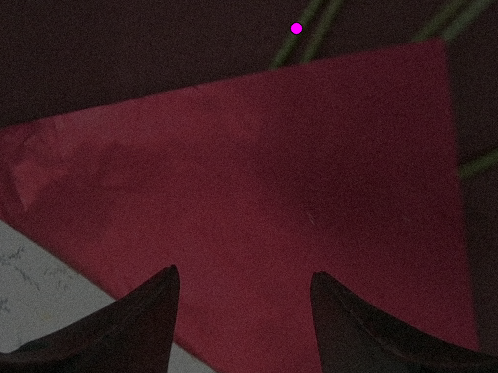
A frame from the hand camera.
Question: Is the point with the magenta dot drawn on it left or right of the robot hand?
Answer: right

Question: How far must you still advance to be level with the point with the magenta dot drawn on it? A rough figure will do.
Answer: 16cm

